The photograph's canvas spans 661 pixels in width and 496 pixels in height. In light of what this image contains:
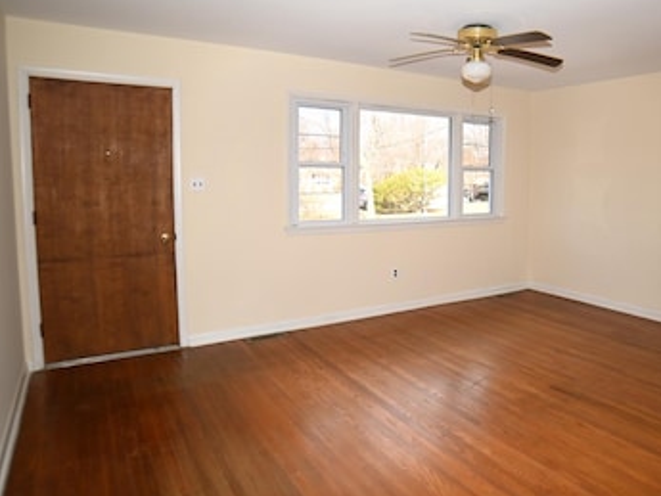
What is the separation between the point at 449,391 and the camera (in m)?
3.38

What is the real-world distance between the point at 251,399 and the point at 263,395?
8cm

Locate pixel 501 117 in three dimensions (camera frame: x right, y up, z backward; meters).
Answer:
(2.01, 1.52, -5.70)

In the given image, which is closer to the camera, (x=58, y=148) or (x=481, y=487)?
(x=481, y=487)

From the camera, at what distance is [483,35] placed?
3.06 metres

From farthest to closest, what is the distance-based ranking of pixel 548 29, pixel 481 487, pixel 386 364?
pixel 386 364, pixel 548 29, pixel 481 487

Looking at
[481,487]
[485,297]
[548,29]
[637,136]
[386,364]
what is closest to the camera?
[481,487]

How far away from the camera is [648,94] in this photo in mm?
4531

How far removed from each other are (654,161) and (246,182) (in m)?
3.86

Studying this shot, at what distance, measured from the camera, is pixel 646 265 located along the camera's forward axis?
15.6ft

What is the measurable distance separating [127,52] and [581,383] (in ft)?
13.3

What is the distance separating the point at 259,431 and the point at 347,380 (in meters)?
0.82

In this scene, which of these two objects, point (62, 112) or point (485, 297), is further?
point (485, 297)

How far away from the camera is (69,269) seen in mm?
4254

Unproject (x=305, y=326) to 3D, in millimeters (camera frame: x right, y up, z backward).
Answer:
(-174, -710, -4946)

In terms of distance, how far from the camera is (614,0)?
2.66 m

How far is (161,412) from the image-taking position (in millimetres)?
3382

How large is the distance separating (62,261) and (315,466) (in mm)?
2612

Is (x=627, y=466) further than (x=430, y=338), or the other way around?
(x=430, y=338)

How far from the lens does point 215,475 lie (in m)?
2.65

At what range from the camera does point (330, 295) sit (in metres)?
5.06

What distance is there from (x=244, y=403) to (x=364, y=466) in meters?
1.07

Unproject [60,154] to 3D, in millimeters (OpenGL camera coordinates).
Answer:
(-1863, 689, -4110)
